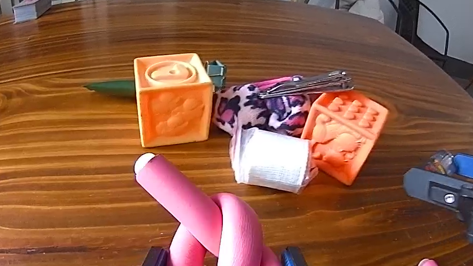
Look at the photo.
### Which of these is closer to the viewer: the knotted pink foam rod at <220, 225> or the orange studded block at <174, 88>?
the knotted pink foam rod

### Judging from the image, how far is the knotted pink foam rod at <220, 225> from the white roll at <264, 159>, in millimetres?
85 millimetres

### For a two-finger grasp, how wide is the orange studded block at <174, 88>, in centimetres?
5.3 centimetres

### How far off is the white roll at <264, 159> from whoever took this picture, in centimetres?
18.7 centimetres

